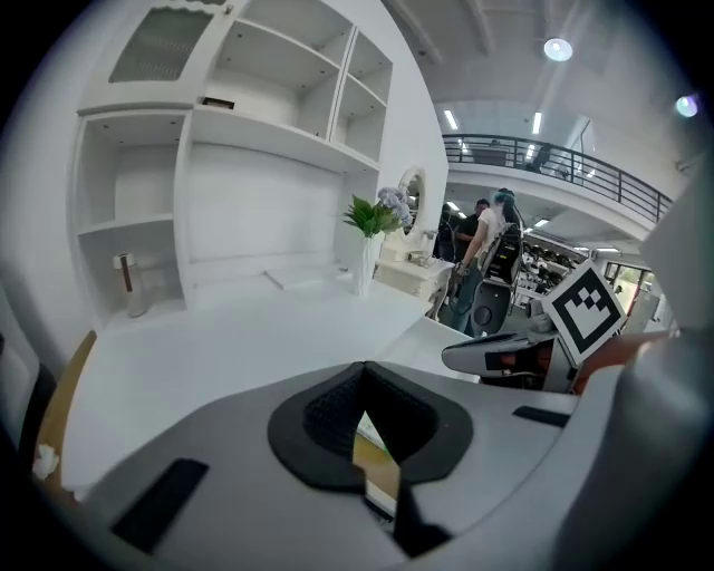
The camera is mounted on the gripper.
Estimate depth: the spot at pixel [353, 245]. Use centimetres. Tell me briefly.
I'd say 85cm.
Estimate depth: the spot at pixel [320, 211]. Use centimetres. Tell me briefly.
I'd say 79cm.
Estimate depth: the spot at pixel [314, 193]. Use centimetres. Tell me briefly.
I'd say 73cm.
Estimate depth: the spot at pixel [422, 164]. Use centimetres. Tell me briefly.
I'd say 138cm.
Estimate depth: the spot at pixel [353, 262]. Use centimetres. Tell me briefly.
I'd say 87cm.
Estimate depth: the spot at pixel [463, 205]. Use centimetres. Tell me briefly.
I'd say 363cm.
